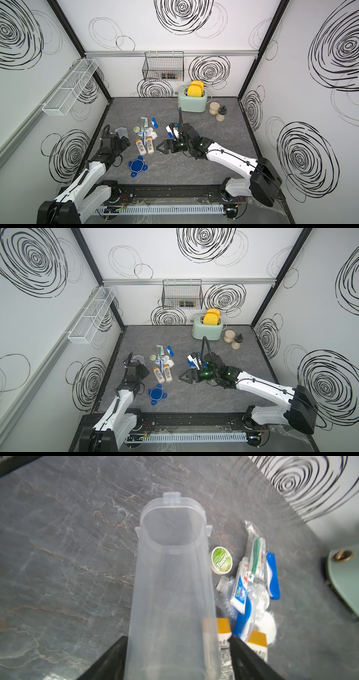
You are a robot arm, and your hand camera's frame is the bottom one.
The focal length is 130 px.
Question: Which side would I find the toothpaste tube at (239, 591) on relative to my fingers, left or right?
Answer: right

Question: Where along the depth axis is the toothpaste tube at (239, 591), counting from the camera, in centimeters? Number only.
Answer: 19.9

